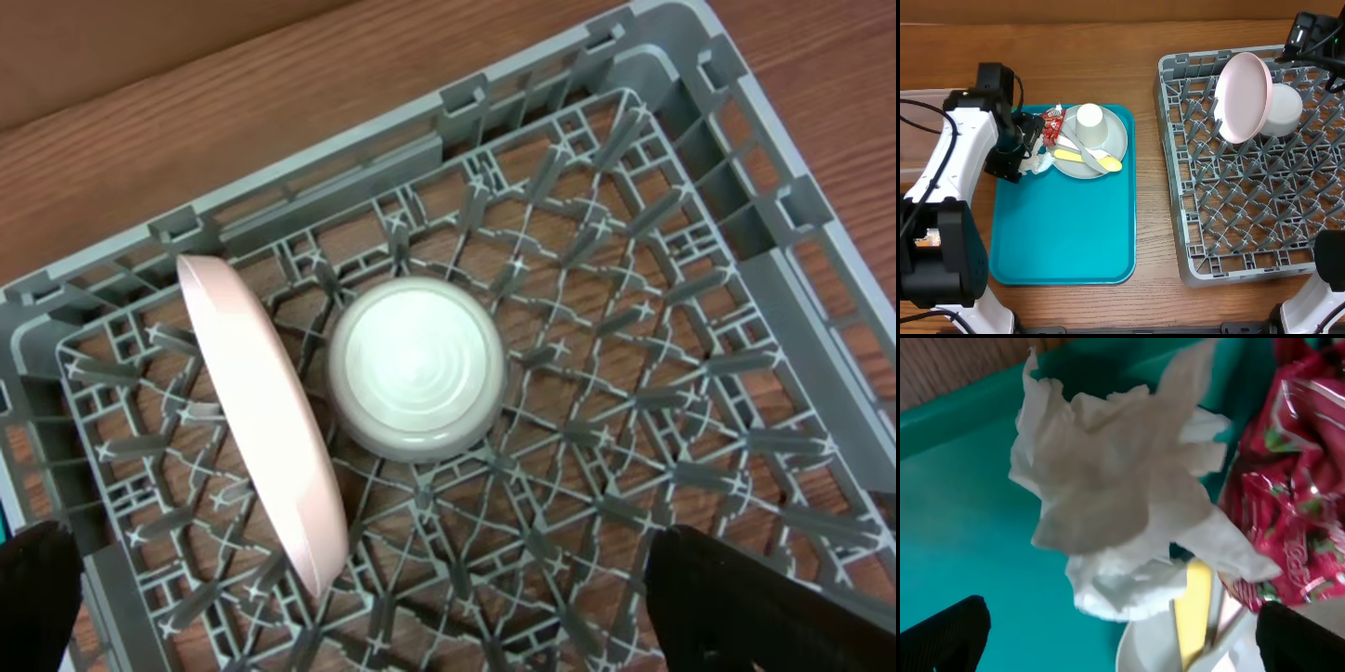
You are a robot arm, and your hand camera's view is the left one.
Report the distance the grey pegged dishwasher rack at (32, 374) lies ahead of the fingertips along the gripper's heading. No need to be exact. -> 285mm
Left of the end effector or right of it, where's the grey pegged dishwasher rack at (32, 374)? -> Left
